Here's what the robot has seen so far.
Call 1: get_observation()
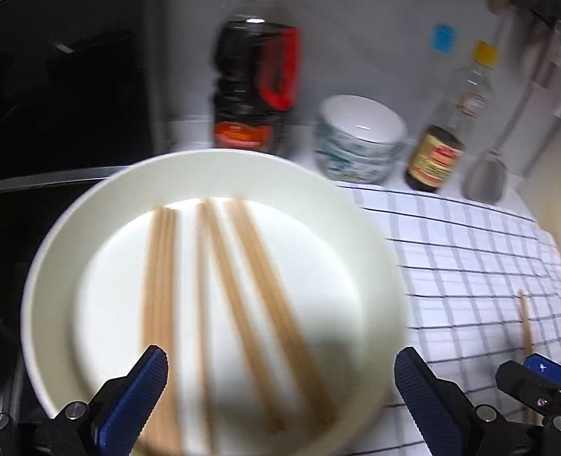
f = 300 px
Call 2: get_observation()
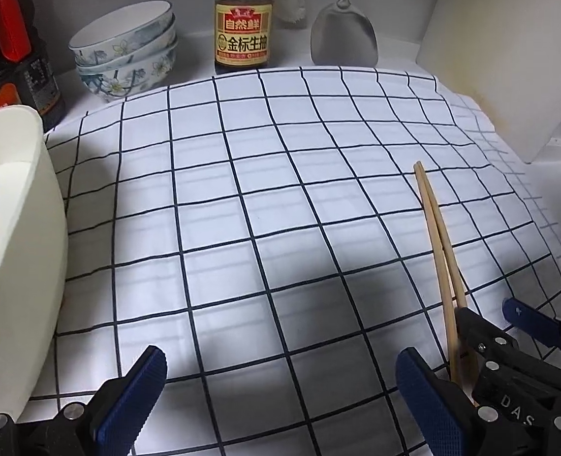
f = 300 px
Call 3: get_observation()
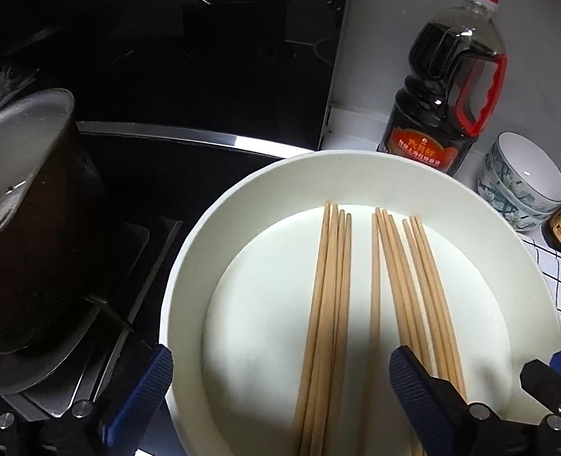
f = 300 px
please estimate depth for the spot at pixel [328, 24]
0.238m or so.
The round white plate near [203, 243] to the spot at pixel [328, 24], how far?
I'd say 0.230m.
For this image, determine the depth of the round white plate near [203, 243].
Estimated at 0.188m.
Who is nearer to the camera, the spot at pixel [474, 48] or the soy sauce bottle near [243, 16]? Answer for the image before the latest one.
The soy sauce bottle near [243, 16] is closer to the camera.
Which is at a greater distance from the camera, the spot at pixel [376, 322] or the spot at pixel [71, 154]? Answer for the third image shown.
The spot at pixel [376, 322] is the farther one.
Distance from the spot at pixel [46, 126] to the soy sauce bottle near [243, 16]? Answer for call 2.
roughly 0.250m
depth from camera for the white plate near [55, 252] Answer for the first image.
Roughly 0.201m from the viewpoint.
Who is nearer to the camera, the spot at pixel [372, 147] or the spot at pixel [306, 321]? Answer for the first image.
The spot at pixel [306, 321] is in front.
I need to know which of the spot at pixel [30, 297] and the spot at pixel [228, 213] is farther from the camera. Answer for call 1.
The spot at pixel [228, 213] is the more distant one.
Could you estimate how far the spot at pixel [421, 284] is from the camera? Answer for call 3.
It's roughly 0.232m from the lens.
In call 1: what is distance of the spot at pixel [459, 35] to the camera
0.327m or so.
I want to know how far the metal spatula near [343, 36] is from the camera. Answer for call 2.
It's roughly 0.309m from the lens.
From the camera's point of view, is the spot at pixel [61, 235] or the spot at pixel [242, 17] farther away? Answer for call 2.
Probably the spot at pixel [242, 17].
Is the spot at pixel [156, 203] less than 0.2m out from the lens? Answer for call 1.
no
